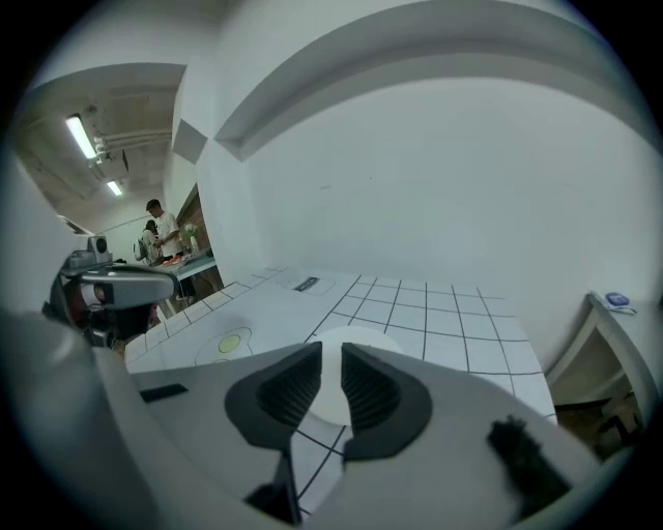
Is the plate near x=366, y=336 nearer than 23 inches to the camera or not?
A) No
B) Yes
B
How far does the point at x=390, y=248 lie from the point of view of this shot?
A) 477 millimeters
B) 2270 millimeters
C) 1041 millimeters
A
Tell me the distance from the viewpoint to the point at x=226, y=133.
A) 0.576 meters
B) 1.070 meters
A
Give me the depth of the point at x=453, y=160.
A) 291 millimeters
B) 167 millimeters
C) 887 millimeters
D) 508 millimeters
A
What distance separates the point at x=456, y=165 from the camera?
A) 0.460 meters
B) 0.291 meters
B
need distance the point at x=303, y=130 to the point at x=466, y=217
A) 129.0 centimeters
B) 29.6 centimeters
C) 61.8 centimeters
C
